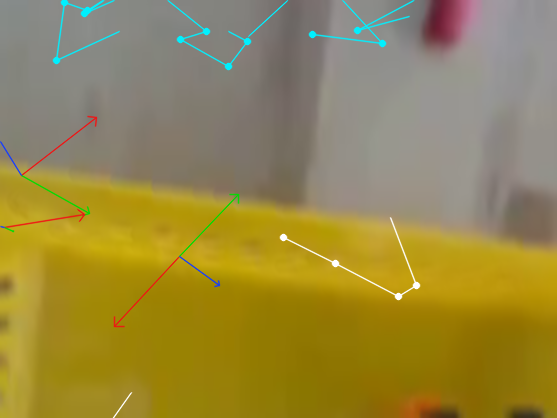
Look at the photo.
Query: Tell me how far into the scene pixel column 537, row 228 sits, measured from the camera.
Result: 17.9 centimeters
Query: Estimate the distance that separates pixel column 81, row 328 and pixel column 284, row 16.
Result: 7.5 centimeters
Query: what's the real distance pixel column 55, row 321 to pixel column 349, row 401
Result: 6.2 centimeters
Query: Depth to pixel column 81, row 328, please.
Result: 17.4 centimeters
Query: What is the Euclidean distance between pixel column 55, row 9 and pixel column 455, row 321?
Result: 10.2 centimeters
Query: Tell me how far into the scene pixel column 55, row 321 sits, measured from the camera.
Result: 17.4 centimeters
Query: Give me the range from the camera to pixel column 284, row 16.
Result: 17.8 centimeters
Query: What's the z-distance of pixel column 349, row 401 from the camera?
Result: 17.6 centimeters
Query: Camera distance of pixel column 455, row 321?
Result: 17.7 centimeters
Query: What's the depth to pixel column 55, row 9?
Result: 17.6 centimeters
